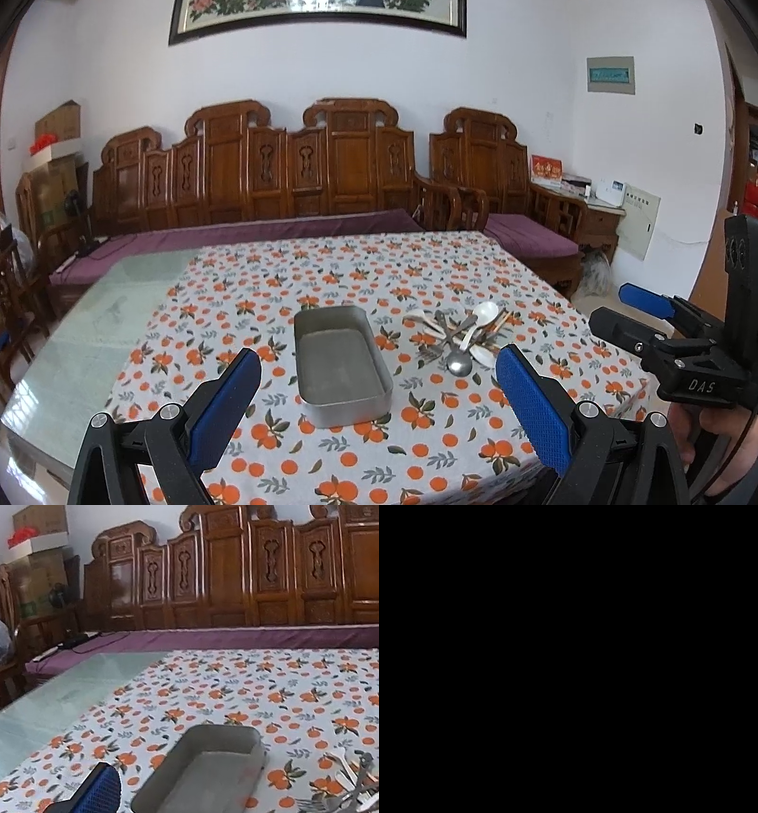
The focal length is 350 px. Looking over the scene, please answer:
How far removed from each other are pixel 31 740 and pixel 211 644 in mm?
933

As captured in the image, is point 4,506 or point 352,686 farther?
point 4,506

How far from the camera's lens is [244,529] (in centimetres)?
162.1

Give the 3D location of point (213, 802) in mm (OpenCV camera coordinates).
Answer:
(27, 196, 449)

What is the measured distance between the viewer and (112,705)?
0.837m

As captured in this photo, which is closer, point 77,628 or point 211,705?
point 211,705

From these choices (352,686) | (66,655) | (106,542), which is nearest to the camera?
(352,686)

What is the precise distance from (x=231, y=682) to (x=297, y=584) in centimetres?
89.8

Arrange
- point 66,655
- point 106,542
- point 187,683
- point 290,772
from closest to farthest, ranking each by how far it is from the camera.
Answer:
1. point 290,772
2. point 187,683
3. point 66,655
4. point 106,542

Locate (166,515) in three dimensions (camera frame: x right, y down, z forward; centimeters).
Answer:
(-16.2, -82.1, 189.0)

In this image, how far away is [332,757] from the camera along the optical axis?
47.5 centimetres

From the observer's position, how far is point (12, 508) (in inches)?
88.34

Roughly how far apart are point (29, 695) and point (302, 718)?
0.850m

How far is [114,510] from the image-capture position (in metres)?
2.069

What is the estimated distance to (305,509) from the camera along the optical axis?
148.2cm

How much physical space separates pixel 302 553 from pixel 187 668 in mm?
897

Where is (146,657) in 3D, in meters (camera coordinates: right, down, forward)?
(-0.142, -0.005, 1.136)

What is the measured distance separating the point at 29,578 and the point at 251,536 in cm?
141.2

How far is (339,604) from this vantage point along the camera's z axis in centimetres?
142.1

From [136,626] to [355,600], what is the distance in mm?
1246

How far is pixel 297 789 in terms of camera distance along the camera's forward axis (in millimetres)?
433

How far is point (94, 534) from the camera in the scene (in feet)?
7.274
